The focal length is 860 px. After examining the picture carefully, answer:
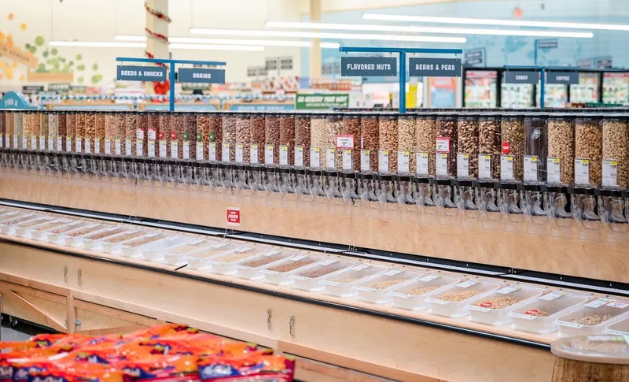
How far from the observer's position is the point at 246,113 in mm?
5445

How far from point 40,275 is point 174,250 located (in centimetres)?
140

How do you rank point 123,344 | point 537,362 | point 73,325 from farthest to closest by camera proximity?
1. point 73,325
2. point 537,362
3. point 123,344

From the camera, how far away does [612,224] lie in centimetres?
402

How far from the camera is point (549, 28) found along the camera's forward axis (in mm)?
21422

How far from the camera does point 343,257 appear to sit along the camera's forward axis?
5.18m

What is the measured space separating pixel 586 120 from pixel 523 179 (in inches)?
15.8

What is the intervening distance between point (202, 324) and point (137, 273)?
712 millimetres

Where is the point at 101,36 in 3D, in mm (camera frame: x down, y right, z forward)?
(-4032, -5564, 22438)

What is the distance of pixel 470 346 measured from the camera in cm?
398

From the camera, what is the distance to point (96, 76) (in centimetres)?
2264

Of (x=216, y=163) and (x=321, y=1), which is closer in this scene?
(x=216, y=163)

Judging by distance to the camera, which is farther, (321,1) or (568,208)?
(321,1)

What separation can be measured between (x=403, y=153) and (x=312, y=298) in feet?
3.02

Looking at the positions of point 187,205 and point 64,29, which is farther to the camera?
point 64,29

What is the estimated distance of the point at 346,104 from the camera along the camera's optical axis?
12688mm

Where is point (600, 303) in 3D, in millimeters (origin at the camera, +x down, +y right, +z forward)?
(525, 1334, 4004)

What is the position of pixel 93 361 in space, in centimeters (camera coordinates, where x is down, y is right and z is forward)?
(54, -69, 270)

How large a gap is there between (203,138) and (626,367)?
346cm

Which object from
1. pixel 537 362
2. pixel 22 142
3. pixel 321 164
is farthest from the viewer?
pixel 22 142

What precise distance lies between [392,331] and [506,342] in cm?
65

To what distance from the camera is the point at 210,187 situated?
19.5 feet

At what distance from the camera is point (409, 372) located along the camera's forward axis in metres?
4.22
